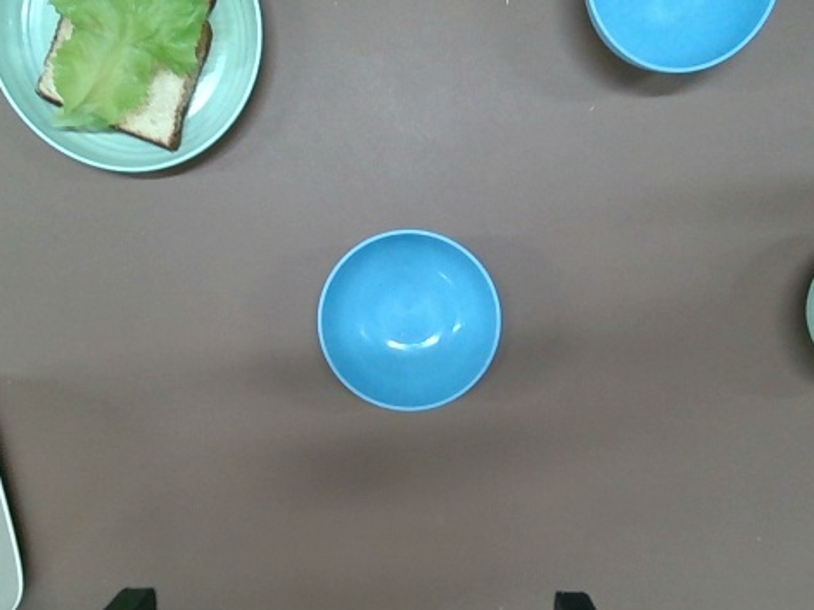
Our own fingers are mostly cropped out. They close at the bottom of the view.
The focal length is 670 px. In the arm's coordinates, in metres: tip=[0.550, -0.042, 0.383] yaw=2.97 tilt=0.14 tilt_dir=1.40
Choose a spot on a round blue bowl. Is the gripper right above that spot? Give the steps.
Round blue bowl: at (408, 303)
Spot straight below the gripper: (388, 324)
Error right in the image ~ 0.017 m
Error up in the image ~ 0.016 m
Image right, in the arm's axes = (cos(yaw), sin(yaw)) = (cos(2.97), sin(2.97)) = (-0.985, 0.171)
Image up, in the arm's axes = (-sin(yaw), cos(yaw)) = (-0.171, -0.985)
Move = error right * image right + error up * image up = 0.017 * (-0.985, 0.171) + 0.016 * (-0.171, -0.985) = (-0.019, -0.013) m
New position = tip + move = (0.550, -0.042) + (-0.019, -0.013) = (0.531, -0.055) m
Distance to move = sqrt((-0.019)**2 + (-0.013)**2) = 0.023 m
Lined up (within 0.02 m)? 0.023 >= 0.02, so no
